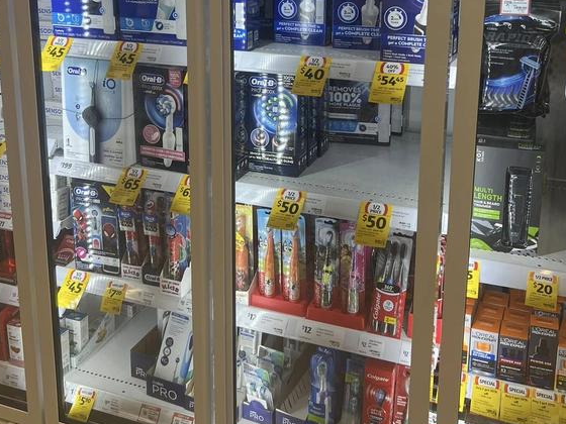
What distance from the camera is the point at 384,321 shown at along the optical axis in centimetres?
196

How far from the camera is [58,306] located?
220 centimetres

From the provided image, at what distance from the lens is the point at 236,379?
6.51 feet

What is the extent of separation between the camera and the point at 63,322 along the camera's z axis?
2467mm

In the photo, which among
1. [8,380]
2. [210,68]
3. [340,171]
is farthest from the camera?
[8,380]

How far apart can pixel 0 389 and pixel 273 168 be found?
1183 mm

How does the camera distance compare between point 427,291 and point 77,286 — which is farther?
point 77,286

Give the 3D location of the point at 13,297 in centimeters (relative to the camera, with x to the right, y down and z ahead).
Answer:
(-88, 28, 244)

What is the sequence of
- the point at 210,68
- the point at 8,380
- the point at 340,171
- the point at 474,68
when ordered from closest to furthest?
1. the point at 474,68
2. the point at 210,68
3. the point at 340,171
4. the point at 8,380

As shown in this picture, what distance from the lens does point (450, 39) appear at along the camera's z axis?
1497mm

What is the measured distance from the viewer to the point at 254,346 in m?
2.28

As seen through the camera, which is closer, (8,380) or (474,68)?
(474,68)

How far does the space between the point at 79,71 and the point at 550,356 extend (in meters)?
1.52

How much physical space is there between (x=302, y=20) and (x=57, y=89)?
3.16ft

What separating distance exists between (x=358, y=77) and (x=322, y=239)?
509mm

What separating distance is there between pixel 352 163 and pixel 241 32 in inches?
19.1

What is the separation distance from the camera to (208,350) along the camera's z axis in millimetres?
1964

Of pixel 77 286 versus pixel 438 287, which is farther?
pixel 77 286

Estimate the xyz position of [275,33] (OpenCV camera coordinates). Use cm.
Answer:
(-2, -49, 205)

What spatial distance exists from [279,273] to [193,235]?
0.34 m

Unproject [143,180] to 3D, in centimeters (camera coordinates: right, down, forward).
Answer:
(-39, -9, 206)

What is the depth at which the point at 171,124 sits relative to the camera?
2125 millimetres

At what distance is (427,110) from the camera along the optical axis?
60.9 inches
